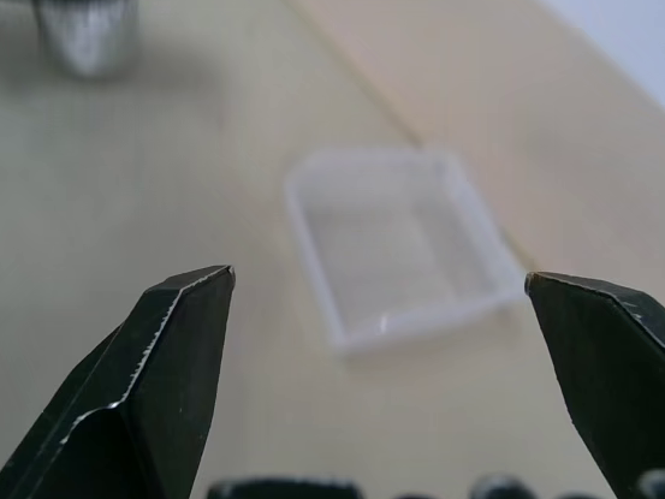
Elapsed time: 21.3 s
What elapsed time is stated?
The stated elapsed time is 21.3 s.
Find the depth of the box seen at (393, 245).
approximately 26.5 cm
How far from the camera would you say the spot at (648, 352) is?
approximately 6.5 cm
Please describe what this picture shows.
The picture shows a blurry view of a translucent, whitish open container on a pale surface, with two dark gripper fingers in the foreground and part of a silvery object at the upper left.
in the picture how much farther away the spot at (475, 211) is than the spot at (612, 461)
approximately 22.4 cm
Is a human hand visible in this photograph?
No, a human hand is not visible in this photograph.
In this picture, how far from the camera is the spot at (177, 453)?
approximately 7.0 cm
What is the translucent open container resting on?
The translucent open container is resting on a pale, flat surface.
